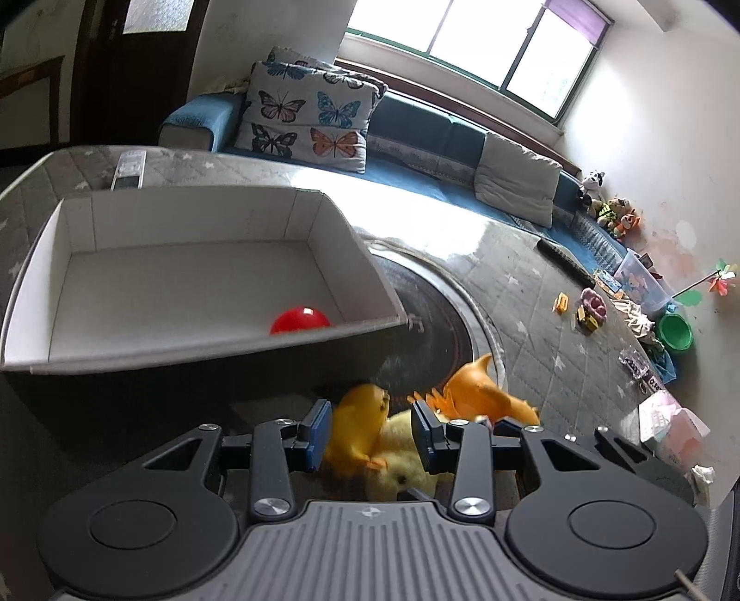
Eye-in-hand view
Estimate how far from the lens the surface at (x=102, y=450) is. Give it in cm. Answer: 16.4 cm
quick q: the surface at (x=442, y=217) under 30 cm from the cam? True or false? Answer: False
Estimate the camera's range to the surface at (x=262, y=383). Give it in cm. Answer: 22.1 cm
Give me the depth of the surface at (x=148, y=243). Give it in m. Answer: 0.286 m
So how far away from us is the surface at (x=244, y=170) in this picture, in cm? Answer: 47.8 cm
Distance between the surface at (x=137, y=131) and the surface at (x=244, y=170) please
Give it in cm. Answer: 189.7 cm
